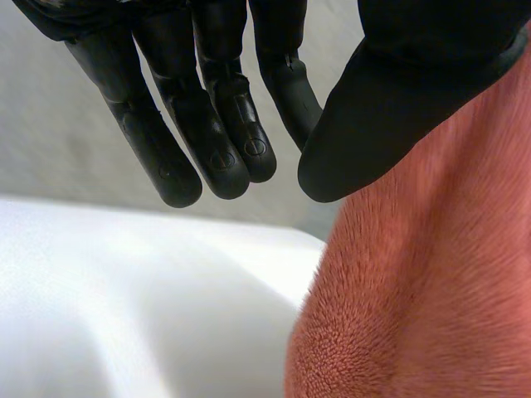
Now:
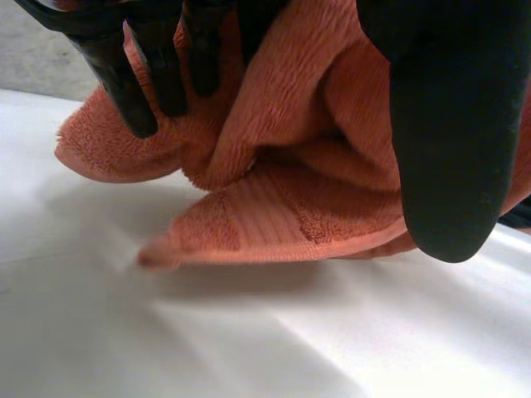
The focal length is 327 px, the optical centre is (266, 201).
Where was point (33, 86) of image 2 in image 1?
[139, 204]
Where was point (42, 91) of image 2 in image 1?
[144, 207]
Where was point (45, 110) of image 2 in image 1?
[147, 229]
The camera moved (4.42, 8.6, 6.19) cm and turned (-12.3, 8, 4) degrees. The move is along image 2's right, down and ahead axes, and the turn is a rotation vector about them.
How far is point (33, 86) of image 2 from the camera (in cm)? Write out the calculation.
Same point in image 1: (139, 204)
Lens distortion: small
With the camera's turn undone = (139, 204) rotated by (12.3, -8, -4) degrees = (78, 142)
Shift in y = 142 − 86 = 56 px
Pixels from centre = 142 − 201 = -59 px
Depth = (focal length × move down − pixels from centre × move ahead) ÷ shift = (327 × 8.6 − (-59) × 6.19) ÷ 56 = (2812.2 − (-365.21)) ÷ 56 = 3177.41 ÷ 56 = 56.7 cm
